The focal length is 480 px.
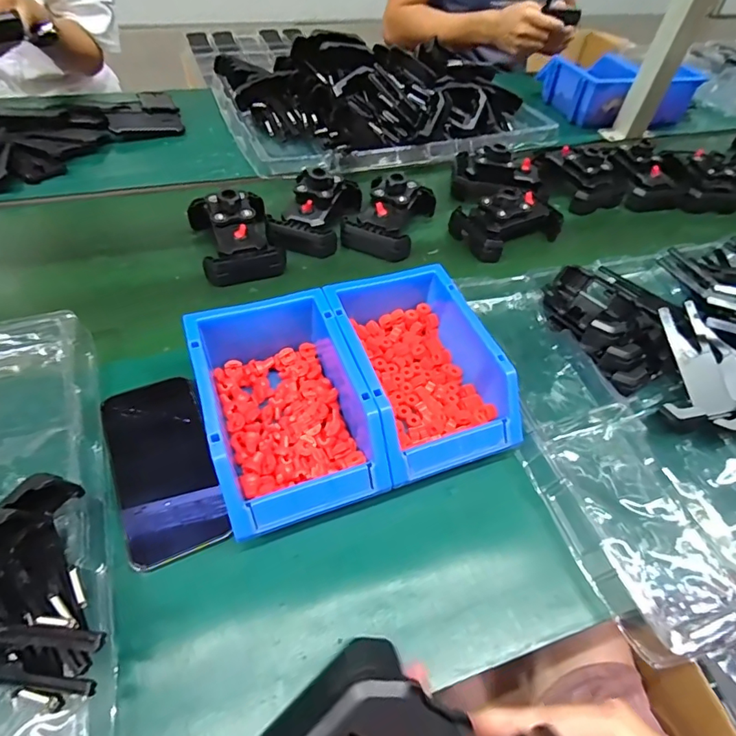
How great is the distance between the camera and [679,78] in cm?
89.4

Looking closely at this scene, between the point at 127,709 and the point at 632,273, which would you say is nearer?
the point at 127,709

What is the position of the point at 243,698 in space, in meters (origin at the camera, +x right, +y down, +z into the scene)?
(-0.079, 0.211, 0.307)

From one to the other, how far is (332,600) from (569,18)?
119.1 centimetres

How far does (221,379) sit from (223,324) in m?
0.054

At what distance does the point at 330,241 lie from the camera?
23.25 inches

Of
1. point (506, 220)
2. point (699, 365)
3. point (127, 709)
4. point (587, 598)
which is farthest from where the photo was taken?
point (506, 220)

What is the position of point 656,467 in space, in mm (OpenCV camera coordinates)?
(258, 89, 429)

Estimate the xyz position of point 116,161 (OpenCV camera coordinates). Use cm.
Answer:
(-37.6, -31.0, 71.8)

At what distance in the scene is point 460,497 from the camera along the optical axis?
40.7 centimetres

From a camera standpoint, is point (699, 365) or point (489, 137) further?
point (489, 137)

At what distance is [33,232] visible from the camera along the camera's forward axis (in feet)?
2.635

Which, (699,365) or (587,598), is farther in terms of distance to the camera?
(699,365)

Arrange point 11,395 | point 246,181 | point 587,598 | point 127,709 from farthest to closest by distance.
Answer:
point 246,181 > point 11,395 > point 587,598 > point 127,709

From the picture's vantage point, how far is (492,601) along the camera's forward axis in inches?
14.01

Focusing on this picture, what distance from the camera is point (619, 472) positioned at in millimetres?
436

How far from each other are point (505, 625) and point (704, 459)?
256mm

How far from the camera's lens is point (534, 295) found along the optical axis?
540 mm

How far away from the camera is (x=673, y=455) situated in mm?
440

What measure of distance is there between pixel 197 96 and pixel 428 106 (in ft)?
1.369

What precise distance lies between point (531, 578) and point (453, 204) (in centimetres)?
52.6

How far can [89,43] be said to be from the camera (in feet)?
3.162

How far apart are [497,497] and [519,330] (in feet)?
0.619
